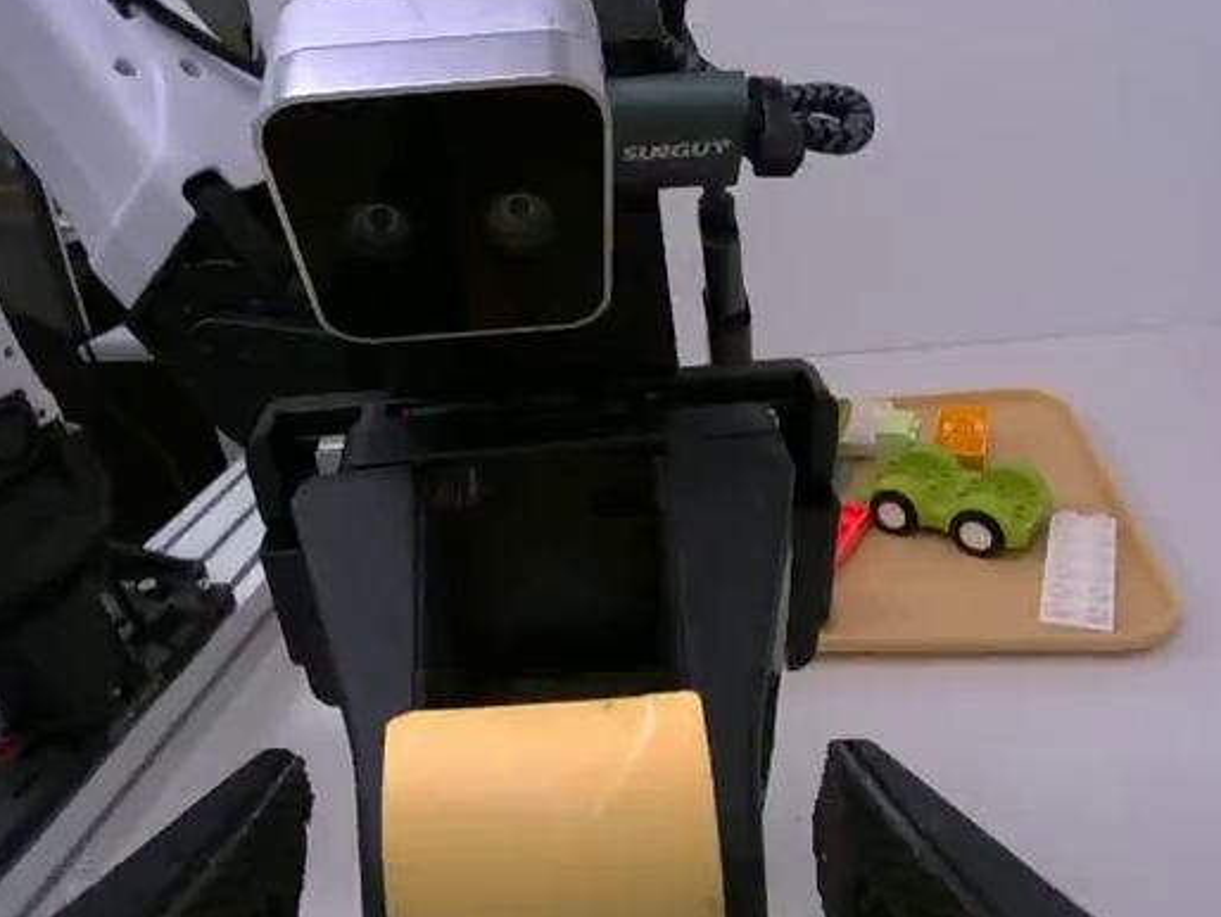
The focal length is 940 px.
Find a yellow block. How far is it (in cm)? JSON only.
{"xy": [547, 830], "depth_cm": 8.5}
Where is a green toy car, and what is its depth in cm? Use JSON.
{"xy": [991, 509], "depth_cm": 49.8}
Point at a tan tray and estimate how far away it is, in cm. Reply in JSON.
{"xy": [910, 597], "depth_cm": 49.1}
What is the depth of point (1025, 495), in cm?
51.2
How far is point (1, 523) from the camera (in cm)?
38.6
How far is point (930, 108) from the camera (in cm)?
68.2
